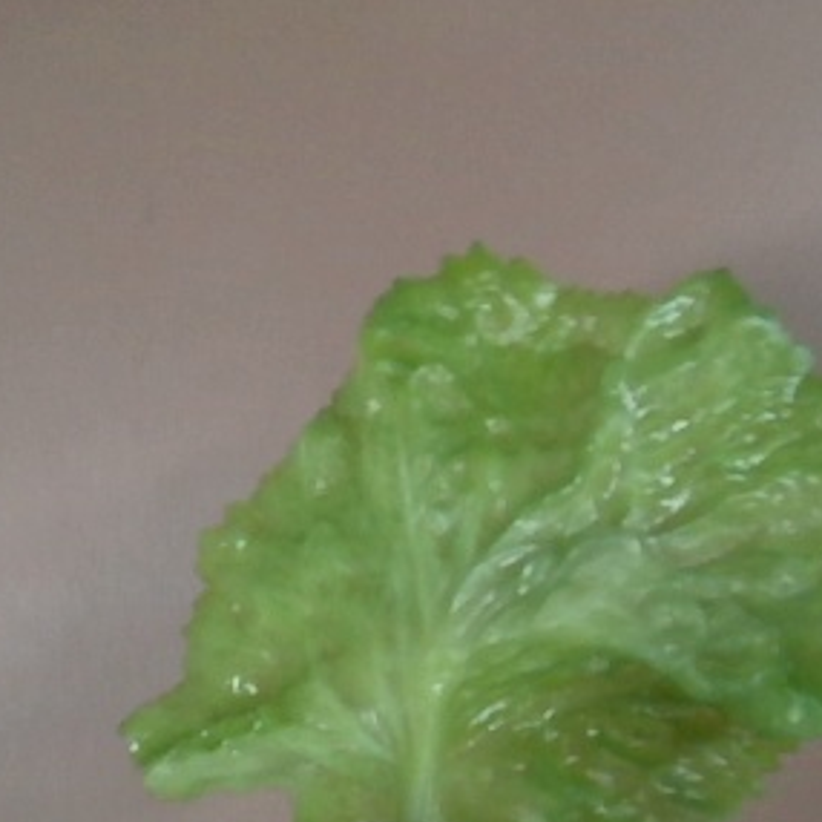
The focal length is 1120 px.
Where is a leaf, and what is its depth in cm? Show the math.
Position in the image: (553, 587)
Opposite edges: (313, 420), (744, 804)
Size in pixels = √((744 - 313)² + (804 - 420)²) = 577 px
True size ≈ 9.6 cm
Depth = focal length · true size / size in pixels = 1120 · 9.6 / 577 = 18.6 cm
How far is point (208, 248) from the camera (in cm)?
39.3
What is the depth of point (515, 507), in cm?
17.9
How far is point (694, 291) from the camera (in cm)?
19.1
